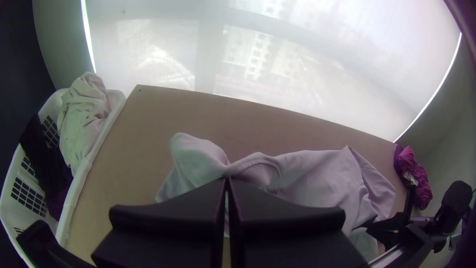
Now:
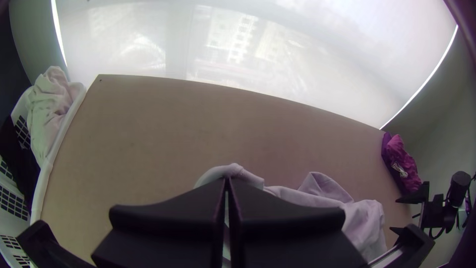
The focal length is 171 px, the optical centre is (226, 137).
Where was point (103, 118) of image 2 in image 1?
[146, 125]
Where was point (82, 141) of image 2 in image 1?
[125, 144]
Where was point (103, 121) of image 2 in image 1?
[147, 128]
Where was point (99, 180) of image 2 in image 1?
[144, 181]
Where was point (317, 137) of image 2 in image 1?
[336, 149]
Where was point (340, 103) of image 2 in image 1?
[356, 118]
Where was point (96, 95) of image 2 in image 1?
[137, 104]
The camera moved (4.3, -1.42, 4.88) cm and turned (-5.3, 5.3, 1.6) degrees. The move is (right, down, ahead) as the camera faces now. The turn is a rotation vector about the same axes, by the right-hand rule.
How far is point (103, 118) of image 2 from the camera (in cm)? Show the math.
Same point in image 1: (146, 125)
Lens distortion: too large to triangulate
Depth by eye ≈ 29.3 cm
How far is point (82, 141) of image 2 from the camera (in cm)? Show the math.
Same point in image 1: (125, 144)
Lens distortion: too large to triangulate
Depth by eye ≈ 25.4 cm
